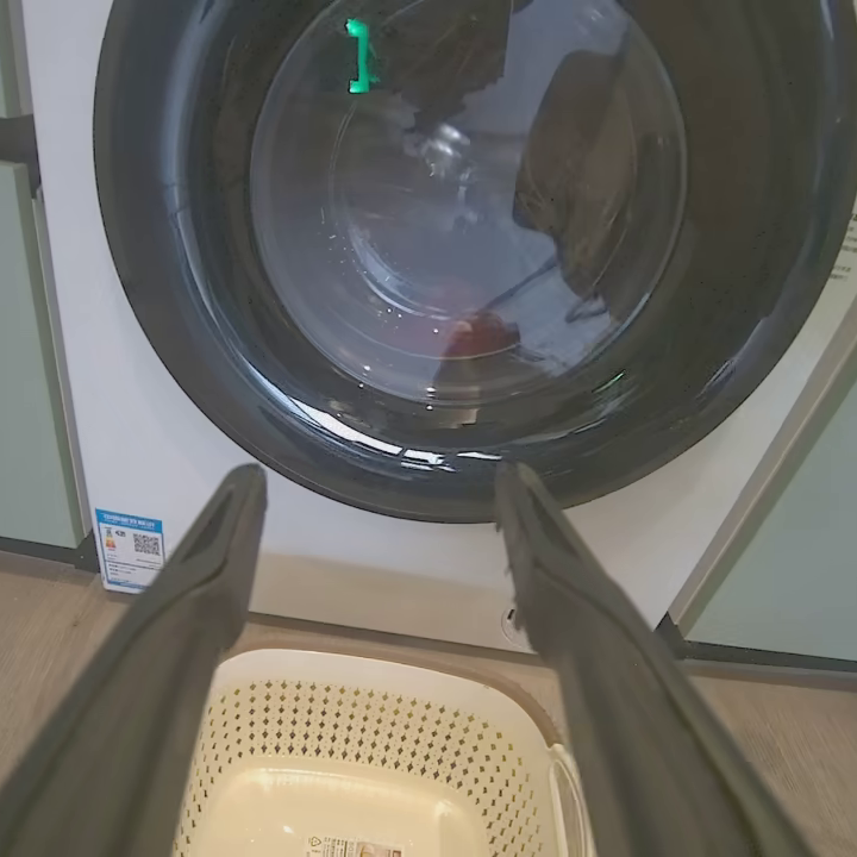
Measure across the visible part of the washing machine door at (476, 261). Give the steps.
Actual size ≈ 48.5 cm
Opposite edges: (113, 261), (832, 261)
Size in pixels = 832 - 113 = 719 px
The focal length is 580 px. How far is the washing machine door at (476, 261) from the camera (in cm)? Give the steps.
Depth = focal length * actual size / size in pixels = 580 * 48.5 / 719 = 39.1 cm
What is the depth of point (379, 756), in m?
0.530
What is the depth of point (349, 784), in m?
0.527
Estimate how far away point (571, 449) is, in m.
0.454
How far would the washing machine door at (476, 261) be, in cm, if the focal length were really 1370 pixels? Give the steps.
Depth = focal length * actual size / size in pixels = 1370 * 48.5 / 719 = 92.4 cm
